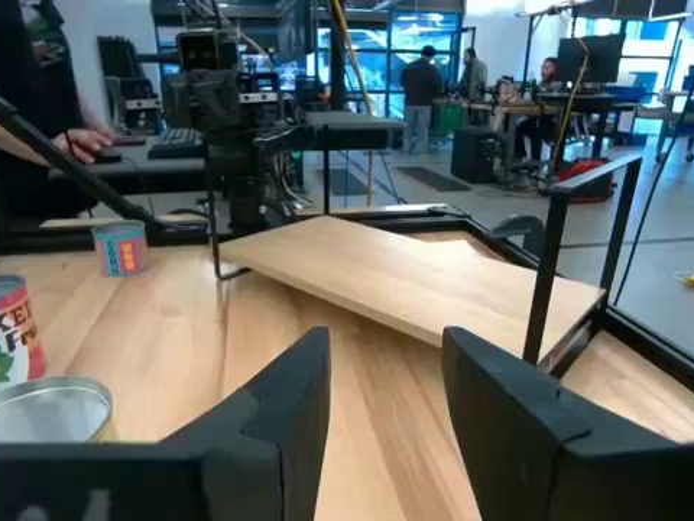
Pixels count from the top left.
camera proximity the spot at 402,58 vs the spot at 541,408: the spot at 541,408
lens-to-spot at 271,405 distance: 6.8 cm
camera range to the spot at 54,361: 42.8 cm
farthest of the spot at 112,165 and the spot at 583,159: the spot at 583,159
